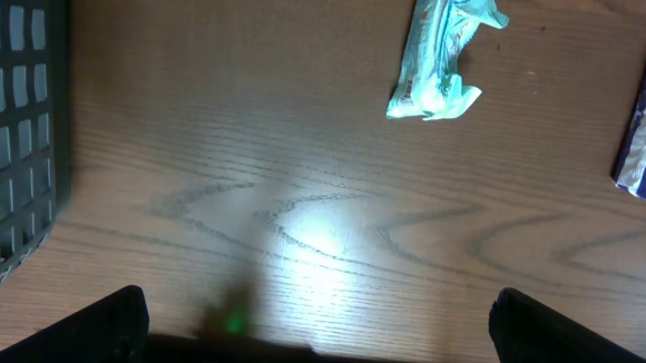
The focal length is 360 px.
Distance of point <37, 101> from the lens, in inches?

9.9 inches

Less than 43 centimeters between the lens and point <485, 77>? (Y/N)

Y

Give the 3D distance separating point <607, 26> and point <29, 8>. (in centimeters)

43.3 centimeters

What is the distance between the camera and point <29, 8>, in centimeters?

23.1 centimeters

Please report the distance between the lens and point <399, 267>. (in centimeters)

37.3 centimeters

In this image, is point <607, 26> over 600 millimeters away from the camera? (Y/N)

N

